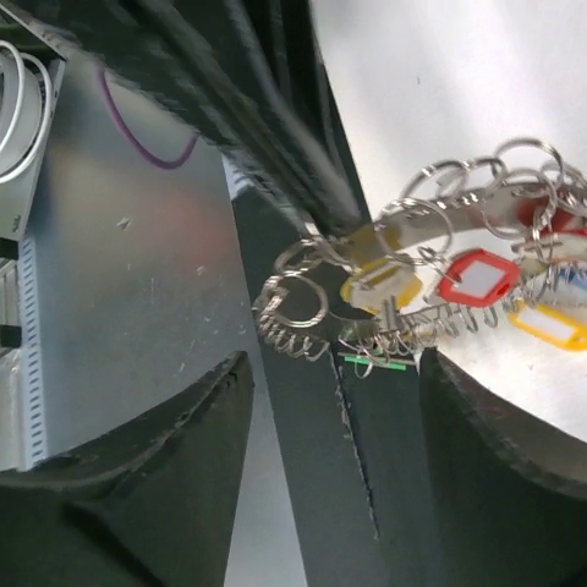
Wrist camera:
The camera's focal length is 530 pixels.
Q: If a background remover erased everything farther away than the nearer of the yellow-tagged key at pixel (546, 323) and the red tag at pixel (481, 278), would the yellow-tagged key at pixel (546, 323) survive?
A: No
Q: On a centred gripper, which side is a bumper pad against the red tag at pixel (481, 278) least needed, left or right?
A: Left
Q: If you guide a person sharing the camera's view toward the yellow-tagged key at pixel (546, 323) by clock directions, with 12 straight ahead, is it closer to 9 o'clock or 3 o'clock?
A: 3 o'clock
